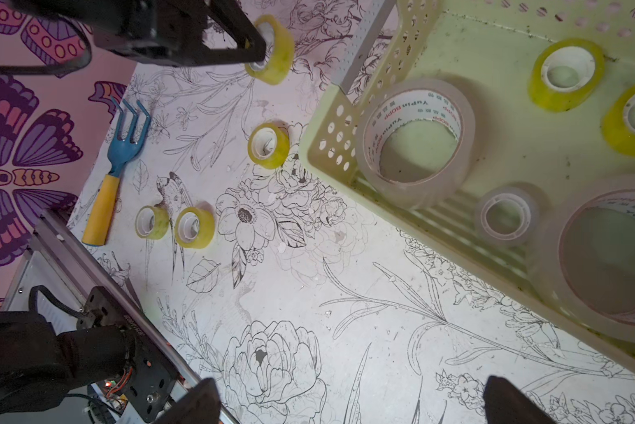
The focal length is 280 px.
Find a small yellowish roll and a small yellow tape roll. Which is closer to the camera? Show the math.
Small yellowish roll: at (268, 143), depth ≈ 33.4 cm
Small yellow tape roll: at (556, 91), depth ≈ 21.9 cm
Comparison: 21.9 < 33.4
Answer: small yellow tape roll
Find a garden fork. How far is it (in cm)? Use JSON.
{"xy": [122, 150], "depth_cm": 42.2}
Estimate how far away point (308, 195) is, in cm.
31.1
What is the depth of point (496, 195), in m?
0.226
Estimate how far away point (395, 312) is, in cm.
26.4
